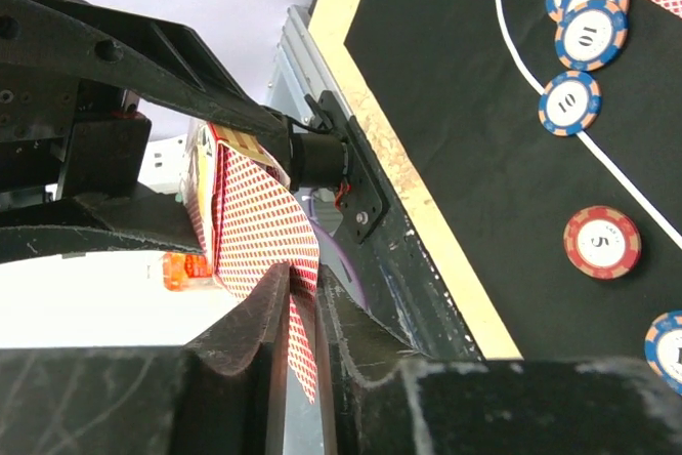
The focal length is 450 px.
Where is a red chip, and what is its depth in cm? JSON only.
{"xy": [600, 233], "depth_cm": 24.9}
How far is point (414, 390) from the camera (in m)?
0.037
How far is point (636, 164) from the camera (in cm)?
24.3
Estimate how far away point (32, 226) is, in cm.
19.2
